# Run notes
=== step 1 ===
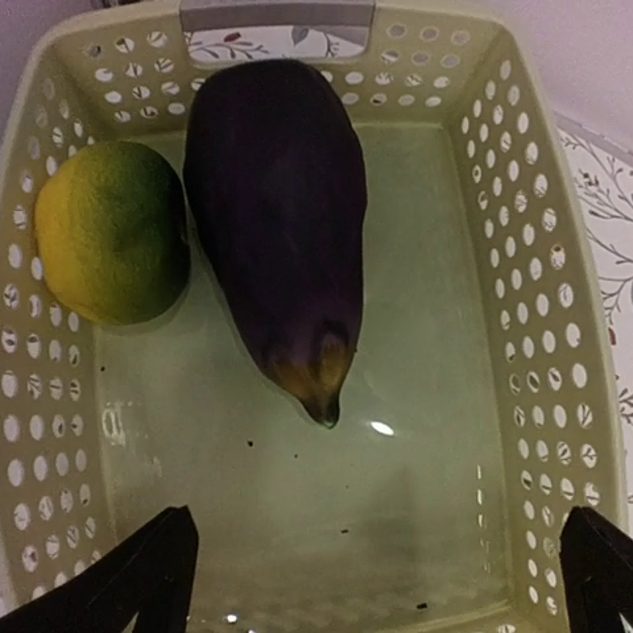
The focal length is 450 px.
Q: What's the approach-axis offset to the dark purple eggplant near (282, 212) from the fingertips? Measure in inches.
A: 3.5
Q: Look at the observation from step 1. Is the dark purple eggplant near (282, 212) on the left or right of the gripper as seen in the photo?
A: left
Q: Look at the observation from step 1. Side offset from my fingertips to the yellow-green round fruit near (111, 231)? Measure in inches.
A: left 3.6
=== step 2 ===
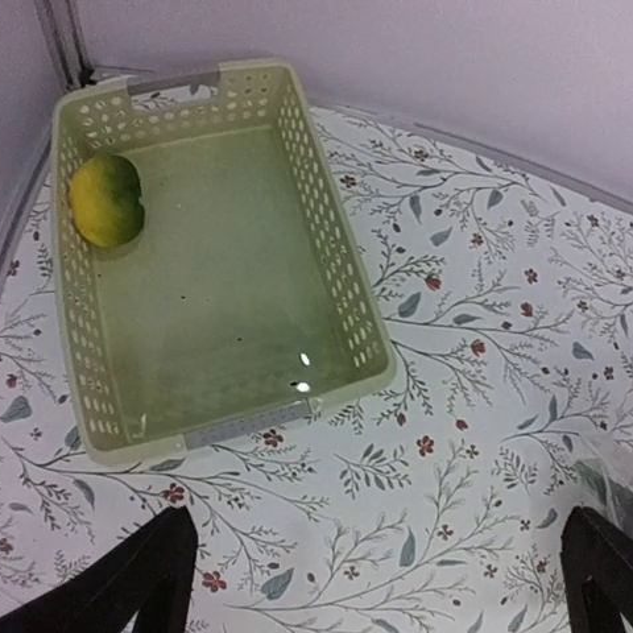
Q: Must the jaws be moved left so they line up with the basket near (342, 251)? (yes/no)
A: yes
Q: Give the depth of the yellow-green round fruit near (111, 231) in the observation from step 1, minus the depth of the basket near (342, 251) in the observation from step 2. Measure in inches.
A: -7.7
